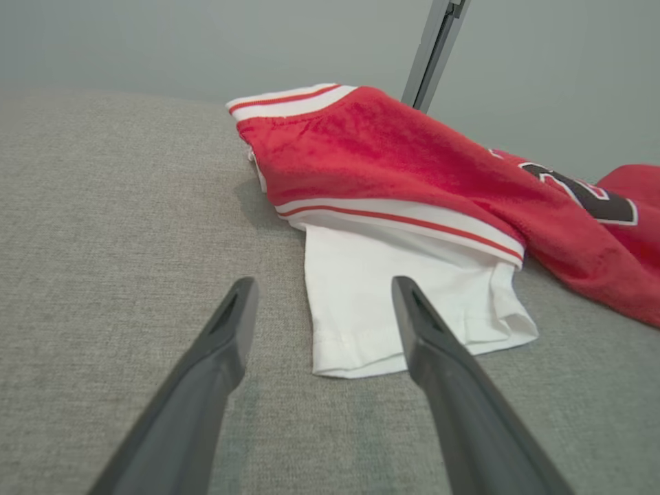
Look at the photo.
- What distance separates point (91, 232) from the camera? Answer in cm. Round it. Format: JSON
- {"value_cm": 18}
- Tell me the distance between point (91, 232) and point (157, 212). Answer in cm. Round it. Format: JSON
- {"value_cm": 3}
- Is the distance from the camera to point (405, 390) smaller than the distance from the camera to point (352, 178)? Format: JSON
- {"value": true}
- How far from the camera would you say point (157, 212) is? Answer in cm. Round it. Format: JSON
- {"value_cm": 19}
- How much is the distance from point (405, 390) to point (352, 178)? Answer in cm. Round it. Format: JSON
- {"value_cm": 11}
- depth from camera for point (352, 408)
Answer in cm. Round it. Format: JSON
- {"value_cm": 14}
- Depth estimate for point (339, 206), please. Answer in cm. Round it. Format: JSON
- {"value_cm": 19}
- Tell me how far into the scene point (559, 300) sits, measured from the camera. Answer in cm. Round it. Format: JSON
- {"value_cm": 20}
